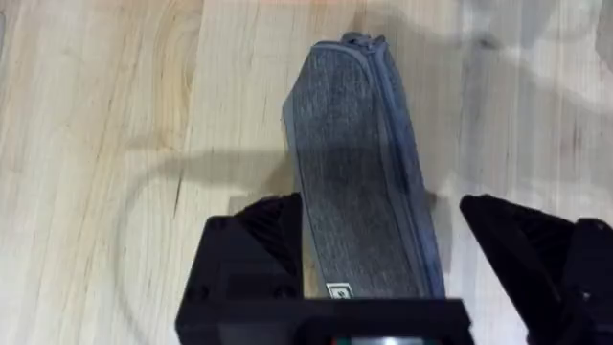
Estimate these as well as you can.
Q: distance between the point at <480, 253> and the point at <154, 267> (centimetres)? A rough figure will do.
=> 26 cm
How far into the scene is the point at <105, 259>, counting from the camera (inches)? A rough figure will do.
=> 11 in
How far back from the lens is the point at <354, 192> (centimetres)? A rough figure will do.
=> 21 cm
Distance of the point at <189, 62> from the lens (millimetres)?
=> 288 mm
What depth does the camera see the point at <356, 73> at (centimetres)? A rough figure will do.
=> 23 cm
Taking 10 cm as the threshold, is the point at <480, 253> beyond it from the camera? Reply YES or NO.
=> YES
